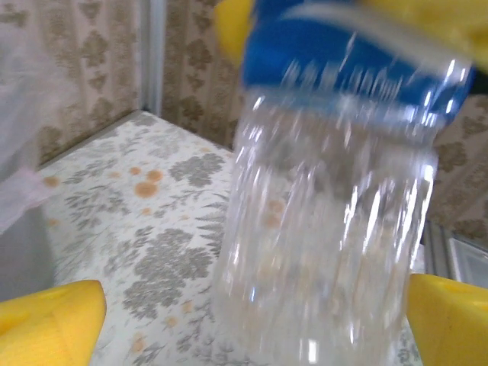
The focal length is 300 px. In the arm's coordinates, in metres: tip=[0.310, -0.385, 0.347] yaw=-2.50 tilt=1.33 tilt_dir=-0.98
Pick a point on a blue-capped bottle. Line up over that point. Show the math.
Blue-capped bottle: pixel (353, 94)
Spot straight below the gripper: below the picture
Gap right in the picture ≈ 0.009 m
Gap up in the picture ≈ 0.012 m
Picture right, in the arm's axes = (cos(yaw), sin(yaw)) = (cos(-2.50), sin(-2.50)) = (-0.801, -0.598)
Picture up, in the arm's axes = (-sin(yaw), cos(yaw)) = (0.598, -0.801)
Move = gap right × picture right + gap up × picture up = 0.009 × (-0.801, -0.598) + 0.012 × (0.598, -0.801) = (0.000, -0.015) m
Target = tip + move = (0.310, -0.385) + (0.000, -0.015) = (0.310, -0.400) m
Distance to move = √(0.000² + (-0.015)²) = 0.015 m
Already lined up (within 0.02 m)? 0.015 < 0.02, so yes
